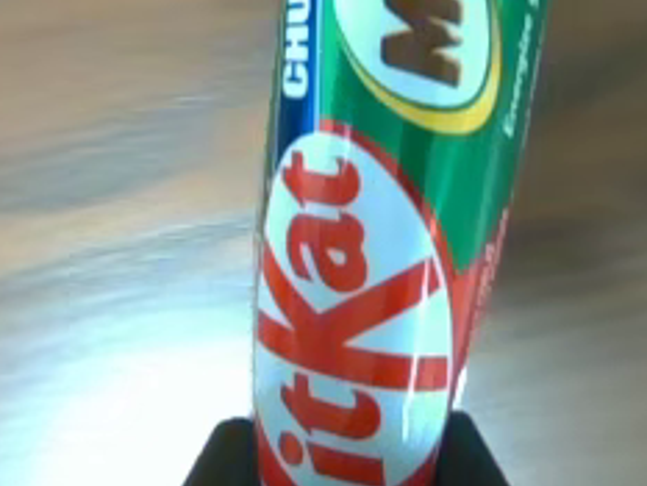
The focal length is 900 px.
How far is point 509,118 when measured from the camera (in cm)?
7.0

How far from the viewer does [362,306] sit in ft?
0.228

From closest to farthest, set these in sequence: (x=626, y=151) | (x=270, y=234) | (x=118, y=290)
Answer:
(x=270, y=234) < (x=626, y=151) < (x=118, y=290)

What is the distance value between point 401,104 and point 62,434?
110mm

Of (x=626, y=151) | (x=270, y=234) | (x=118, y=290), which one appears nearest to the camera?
(x=270, y=234)

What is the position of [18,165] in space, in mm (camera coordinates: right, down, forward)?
(-49, -13, 146)

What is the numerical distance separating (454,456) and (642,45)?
0.069 metres

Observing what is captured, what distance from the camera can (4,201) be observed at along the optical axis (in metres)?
0.147

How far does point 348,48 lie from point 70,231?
0.092 meters

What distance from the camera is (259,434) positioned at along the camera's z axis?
3.03 inches

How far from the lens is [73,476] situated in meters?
0.156

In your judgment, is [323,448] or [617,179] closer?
[323,448]

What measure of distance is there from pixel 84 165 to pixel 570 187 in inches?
2.95

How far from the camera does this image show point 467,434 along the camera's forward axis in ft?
0.280

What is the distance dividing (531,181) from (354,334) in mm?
68

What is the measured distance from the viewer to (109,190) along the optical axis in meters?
0.143

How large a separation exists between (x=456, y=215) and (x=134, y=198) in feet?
0.276

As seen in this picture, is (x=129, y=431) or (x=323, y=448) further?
(x=129, y=431)

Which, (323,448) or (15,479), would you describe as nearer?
(323,448)

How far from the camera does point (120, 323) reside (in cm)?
14.8

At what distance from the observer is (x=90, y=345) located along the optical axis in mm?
150

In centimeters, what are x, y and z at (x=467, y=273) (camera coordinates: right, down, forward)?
(1.1, 0.2, 7.1)

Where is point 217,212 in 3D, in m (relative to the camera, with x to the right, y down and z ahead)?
(-0.016, -0.005, 0.140)
